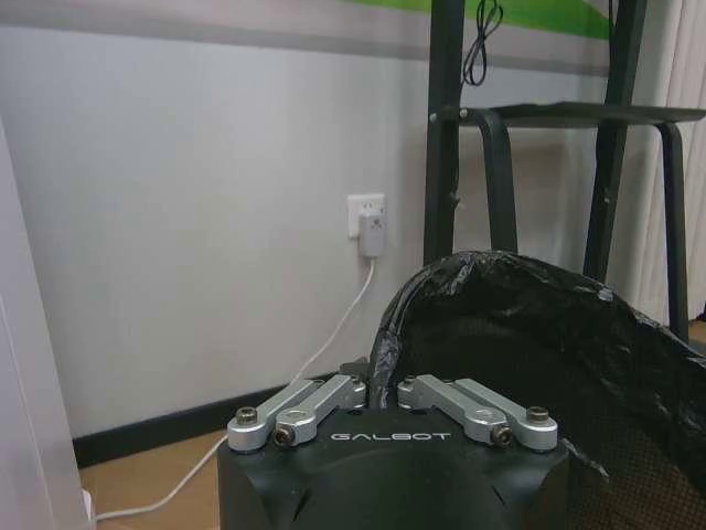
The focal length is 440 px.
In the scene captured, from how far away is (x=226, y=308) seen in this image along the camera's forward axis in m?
0.797

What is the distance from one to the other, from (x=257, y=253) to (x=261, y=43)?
35.5cm

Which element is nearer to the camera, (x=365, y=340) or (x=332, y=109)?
(x=332, y=109)

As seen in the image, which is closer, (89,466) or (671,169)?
(89,466)

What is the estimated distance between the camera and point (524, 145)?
3.373 ft

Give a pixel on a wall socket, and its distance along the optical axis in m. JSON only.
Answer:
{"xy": [356, 204], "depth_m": 0.860}

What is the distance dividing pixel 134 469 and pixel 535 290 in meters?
0.749

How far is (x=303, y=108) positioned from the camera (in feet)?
2.530

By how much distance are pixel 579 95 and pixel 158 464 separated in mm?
1235

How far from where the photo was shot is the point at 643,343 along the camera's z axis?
0.260 m

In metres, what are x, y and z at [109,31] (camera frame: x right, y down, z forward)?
(-0.352, -0.344, 0.617)

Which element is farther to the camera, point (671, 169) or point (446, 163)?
point (671, 169)

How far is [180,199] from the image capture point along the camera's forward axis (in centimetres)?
71.5

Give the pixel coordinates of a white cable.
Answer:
(333,335)

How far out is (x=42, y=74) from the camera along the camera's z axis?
595 mm

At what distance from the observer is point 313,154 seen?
31.50 inches

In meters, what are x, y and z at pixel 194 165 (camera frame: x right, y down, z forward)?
(-0.264, -0.175, 0.712)

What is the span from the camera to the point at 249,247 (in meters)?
0.788

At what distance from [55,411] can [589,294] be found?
1.679ft
